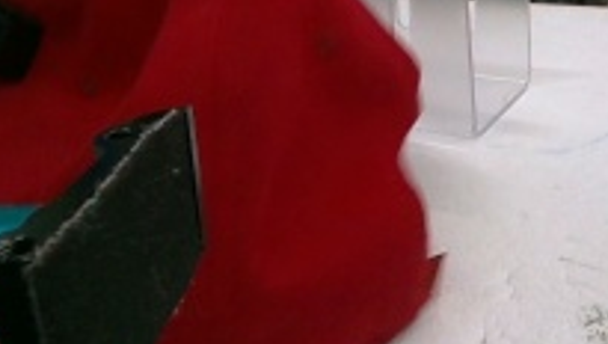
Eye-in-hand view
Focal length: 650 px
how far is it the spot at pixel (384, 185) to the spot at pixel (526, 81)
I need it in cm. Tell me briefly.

They're about 17.0 cm apart.

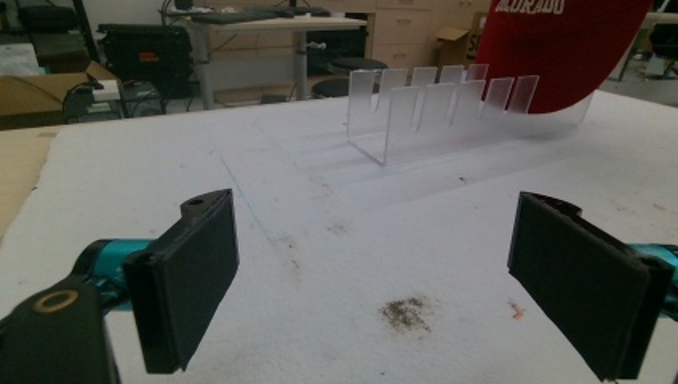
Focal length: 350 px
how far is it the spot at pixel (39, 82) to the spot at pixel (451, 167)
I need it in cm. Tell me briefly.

They're about 231.4 cm apart.

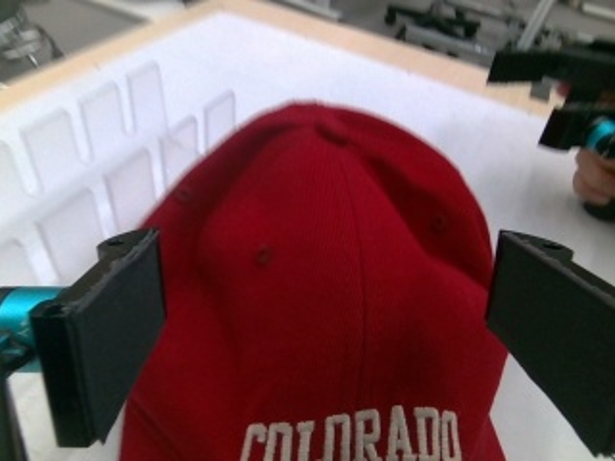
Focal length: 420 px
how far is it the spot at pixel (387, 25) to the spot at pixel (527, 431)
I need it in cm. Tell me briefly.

They're about 228.5 cm apart.

